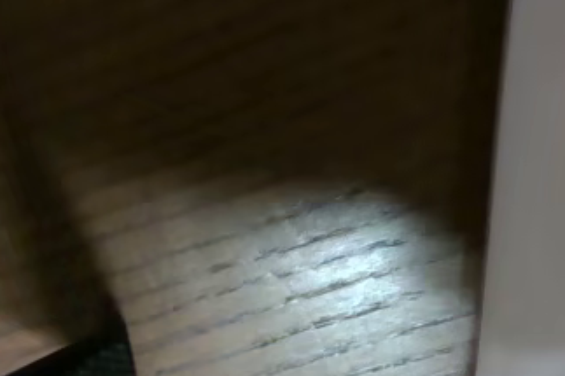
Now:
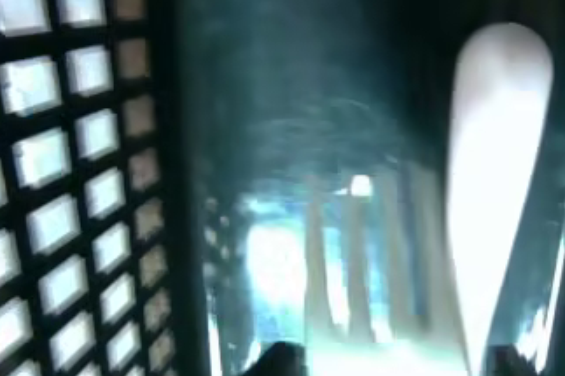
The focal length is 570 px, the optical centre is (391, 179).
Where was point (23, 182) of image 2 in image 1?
out of view
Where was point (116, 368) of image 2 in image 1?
out of view
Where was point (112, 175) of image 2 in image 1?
out of view
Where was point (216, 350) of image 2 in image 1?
out of view
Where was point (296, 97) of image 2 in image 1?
out of view
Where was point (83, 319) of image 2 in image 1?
out of view
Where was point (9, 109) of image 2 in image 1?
out of view
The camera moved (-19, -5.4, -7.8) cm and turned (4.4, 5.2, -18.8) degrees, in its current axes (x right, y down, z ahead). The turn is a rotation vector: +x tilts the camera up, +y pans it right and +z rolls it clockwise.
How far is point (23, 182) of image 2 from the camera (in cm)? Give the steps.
In image 1: out of view, so can't triangulate
Depth by eye ≈ 9.0 cm
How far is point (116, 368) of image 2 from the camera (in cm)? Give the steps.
In image 1: out of view, so can't triangulate
Depth by eye ≈ 12.2 cm
